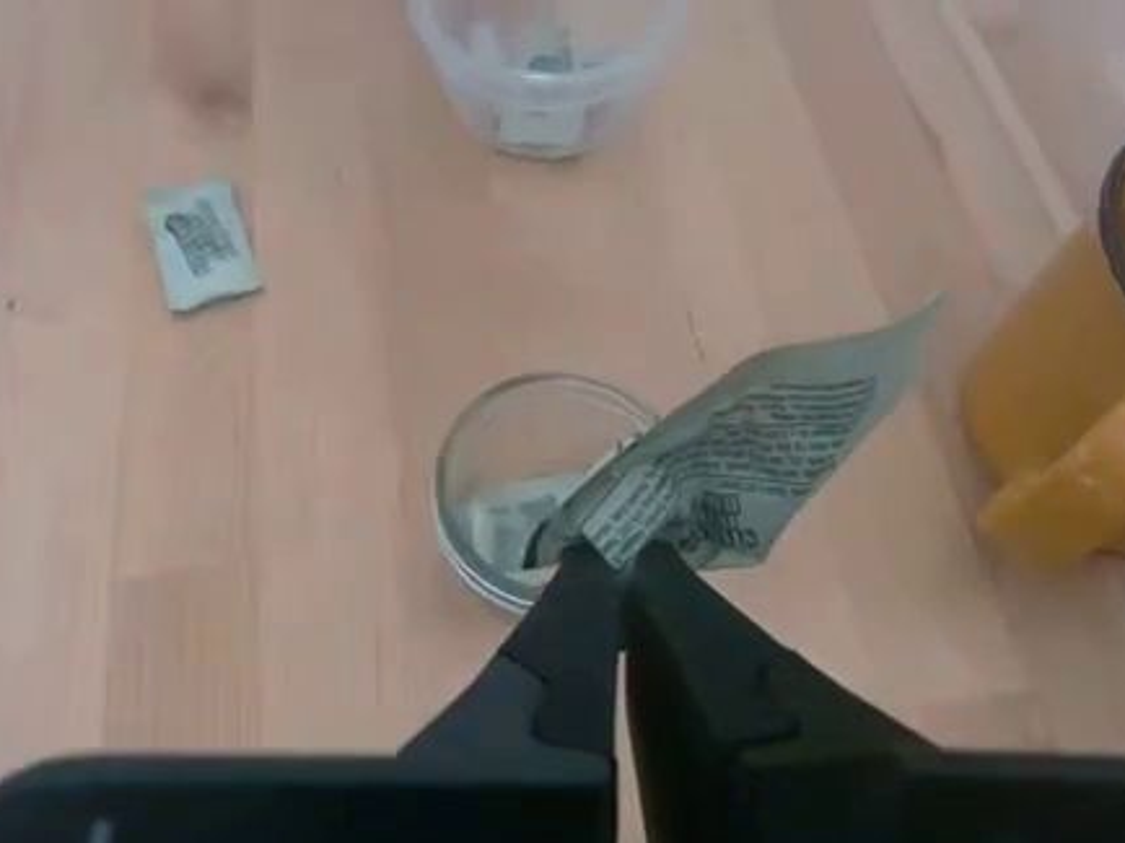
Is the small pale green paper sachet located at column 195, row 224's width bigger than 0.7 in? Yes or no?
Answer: yes
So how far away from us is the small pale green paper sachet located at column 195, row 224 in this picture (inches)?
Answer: About 12.6 in from the camera.
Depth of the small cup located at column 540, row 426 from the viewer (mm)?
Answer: Looks like 246 mm.
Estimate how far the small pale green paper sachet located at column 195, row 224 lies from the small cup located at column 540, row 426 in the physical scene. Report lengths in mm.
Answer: Approximately 170 mm.
